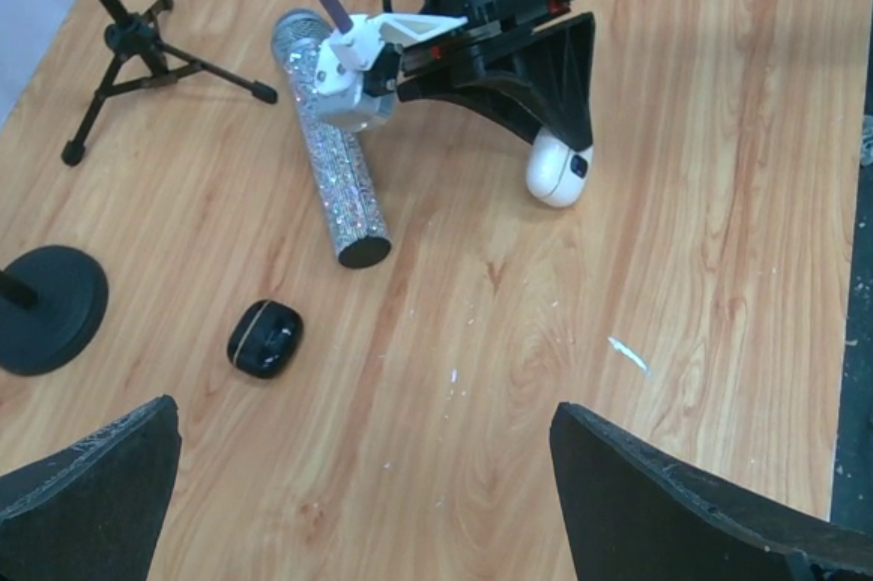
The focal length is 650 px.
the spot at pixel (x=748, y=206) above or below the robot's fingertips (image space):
above
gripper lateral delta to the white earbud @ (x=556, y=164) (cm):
right 11.8
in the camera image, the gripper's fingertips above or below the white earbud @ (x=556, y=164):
below
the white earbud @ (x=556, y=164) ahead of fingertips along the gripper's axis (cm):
26.4
